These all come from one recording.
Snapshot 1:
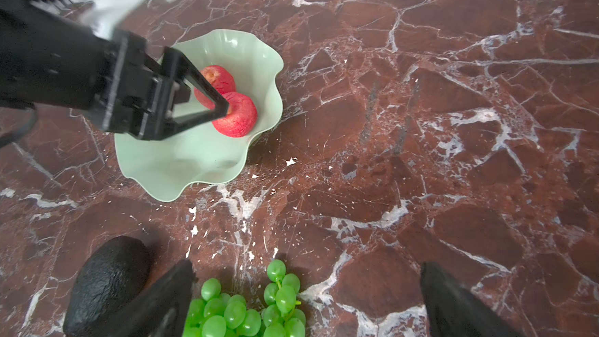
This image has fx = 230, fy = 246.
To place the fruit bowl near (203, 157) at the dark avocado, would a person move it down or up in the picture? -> down
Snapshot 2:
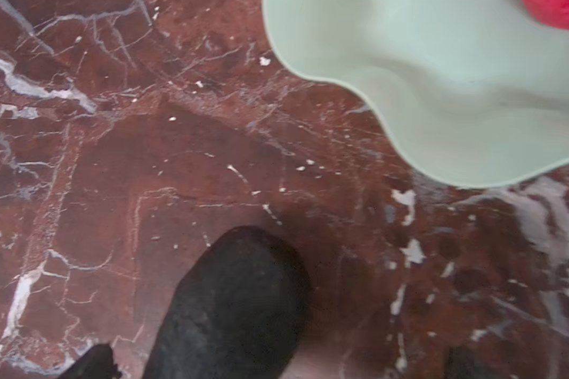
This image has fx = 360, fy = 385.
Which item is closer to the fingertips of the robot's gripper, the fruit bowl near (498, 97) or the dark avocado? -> dark avocado
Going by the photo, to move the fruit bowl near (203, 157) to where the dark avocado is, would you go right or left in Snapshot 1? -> left
